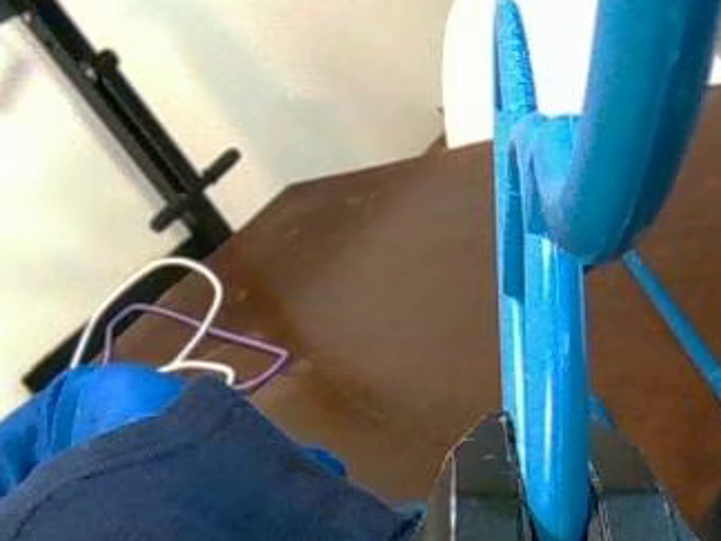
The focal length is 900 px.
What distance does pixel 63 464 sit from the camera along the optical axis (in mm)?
241

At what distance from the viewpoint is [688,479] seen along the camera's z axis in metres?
0.282

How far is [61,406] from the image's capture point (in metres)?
0.346

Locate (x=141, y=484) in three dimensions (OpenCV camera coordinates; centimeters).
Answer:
(-5.4, 5.3, 22.8)

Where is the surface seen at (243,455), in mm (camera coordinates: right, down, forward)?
(-30, 49, 240)

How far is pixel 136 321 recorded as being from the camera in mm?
844

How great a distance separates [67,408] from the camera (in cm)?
34.1

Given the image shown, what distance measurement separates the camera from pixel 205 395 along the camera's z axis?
0.856ft

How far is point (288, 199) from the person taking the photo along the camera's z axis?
86.9 centimetres

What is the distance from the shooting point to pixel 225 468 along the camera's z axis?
235mm

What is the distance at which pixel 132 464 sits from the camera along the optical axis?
23.5cm

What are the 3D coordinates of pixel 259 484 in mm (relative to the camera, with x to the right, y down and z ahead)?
(-25, 55, 232)
